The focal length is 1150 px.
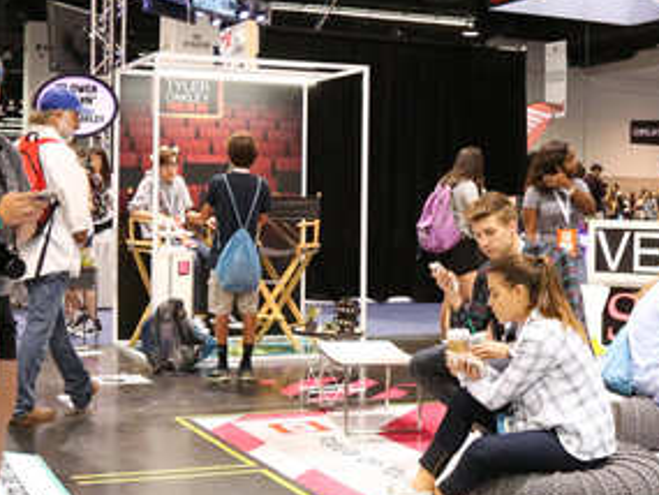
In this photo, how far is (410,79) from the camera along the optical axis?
15548 millimetres

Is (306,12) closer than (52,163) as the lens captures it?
No

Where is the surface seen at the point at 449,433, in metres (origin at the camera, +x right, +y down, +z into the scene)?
(0.46, 0.71, 4.38)

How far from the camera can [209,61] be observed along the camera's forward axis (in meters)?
8.42

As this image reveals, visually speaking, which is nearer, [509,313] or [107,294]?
[509,313]

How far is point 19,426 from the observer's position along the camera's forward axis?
6.25 meters

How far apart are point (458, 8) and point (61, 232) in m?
15.0

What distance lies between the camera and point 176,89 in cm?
1034

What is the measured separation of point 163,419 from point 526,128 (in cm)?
1087

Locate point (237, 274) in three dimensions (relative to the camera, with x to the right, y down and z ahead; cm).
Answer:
(-60, 18, 769)

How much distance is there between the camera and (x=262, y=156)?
10788mm

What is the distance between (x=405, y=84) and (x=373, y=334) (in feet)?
18.0

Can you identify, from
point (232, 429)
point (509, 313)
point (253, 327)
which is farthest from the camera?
point (253, 327)

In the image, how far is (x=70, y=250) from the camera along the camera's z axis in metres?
6.22

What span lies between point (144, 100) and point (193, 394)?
4125 millimetres

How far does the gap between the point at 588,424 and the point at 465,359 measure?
52 cm

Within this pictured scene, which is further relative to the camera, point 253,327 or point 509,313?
point 253,327

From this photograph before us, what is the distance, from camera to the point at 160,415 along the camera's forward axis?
6.69 meters

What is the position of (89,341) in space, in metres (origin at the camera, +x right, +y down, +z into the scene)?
(-2.01, 0.79, 9.89)

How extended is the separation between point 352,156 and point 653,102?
33.5 feet

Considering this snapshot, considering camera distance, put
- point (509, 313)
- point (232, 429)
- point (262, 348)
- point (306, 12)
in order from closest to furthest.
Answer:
1. point (509, 313)
2. point (232, 429)
3. point (262, 348)
4. point (306, 12)

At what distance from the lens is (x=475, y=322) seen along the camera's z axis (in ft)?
17.7

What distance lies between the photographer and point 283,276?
8.98 m
